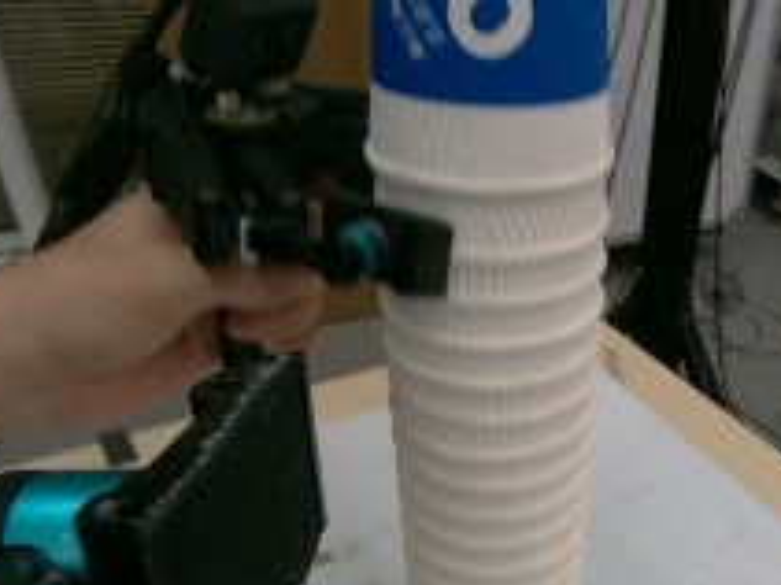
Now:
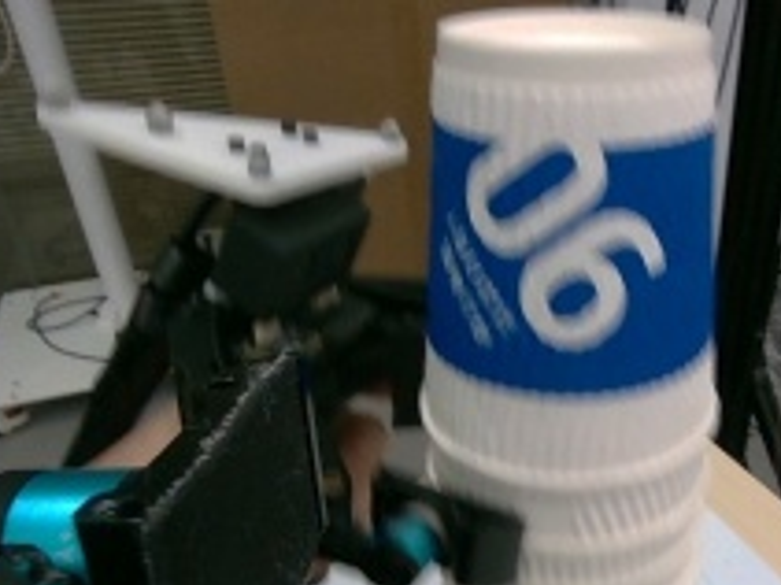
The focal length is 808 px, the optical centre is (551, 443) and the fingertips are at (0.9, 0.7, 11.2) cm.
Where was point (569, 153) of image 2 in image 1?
out of view
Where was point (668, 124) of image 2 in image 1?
out of view
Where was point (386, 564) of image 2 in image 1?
[338, 262]
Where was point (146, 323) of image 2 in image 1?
[112, 115]
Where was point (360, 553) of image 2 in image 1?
[314, 252]
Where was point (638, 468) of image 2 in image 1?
[546, 181]
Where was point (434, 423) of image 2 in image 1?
[378, 156]
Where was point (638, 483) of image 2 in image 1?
[546, 193]
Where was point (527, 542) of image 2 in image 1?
[455, 252]
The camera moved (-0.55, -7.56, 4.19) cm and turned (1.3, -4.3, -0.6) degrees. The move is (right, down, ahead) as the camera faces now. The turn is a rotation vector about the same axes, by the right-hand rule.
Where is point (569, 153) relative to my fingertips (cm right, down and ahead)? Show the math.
Same point in image 1: out of view, so can't triangulate
Estimated depth ≈ 15.0 cm
Right of the camera = (x − centre x) × depth ÷ focal length = (569 − 551) × 15.0 ÷ 808 = 0.3 cm
Down from the camera = (y − centre y) × depth ÷ focal length = (153 − 443) × 15.0 ÷ 808 = -5.4 cm
Offset = (right, down, depth) − fingertips = (0.3, -5.4, 15.0) − (0.9, 0.7, 11.2) = (-0.6, -6.1, 3.8) cm
Between the fingers? no
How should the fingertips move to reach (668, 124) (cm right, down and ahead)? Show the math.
Same point in image 1: out of view, so can't triangulate
Estimated depth ≈ 15.3 cm
Right of the camera = (x − centre x) × depth ÷ focal length = (668 − 551) × 15.3 ÷ 808 = 2.2 cm
Down from the camera = (y − centre y) × depth ÷ focal length = (124 − 443) × 15.3 ÷ 808 = -6.0 cm
Offset = (right, down, depth) − fingertips = (2.2, -6.0, 15.3) − (0.9, 0.7, 11.2) = (1.3, -6.7, 4.1) cm
Between the fingers? no
